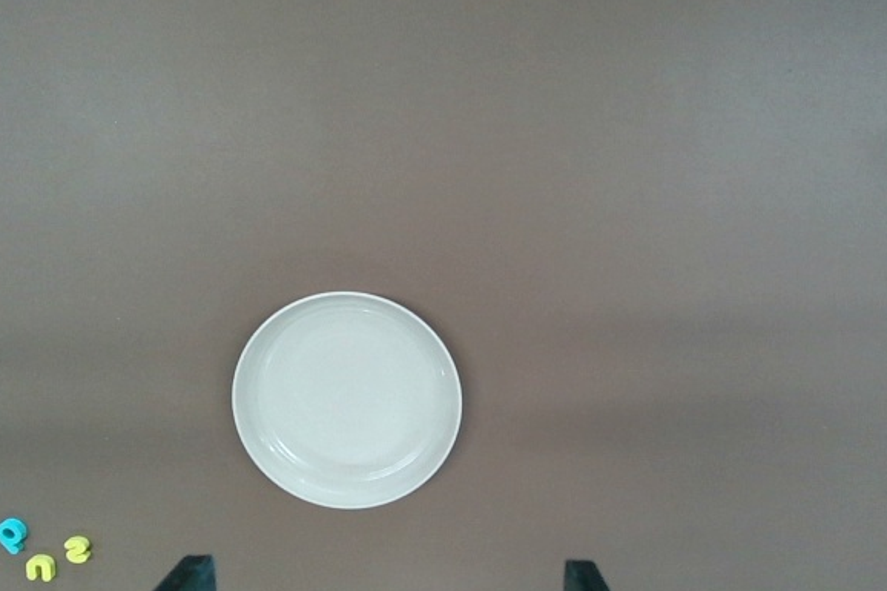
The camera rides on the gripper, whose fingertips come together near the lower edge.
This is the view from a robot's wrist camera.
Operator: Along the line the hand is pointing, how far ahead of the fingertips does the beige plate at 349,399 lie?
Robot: About 0.372 metres.
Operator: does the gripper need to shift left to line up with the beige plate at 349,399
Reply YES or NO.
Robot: YES.
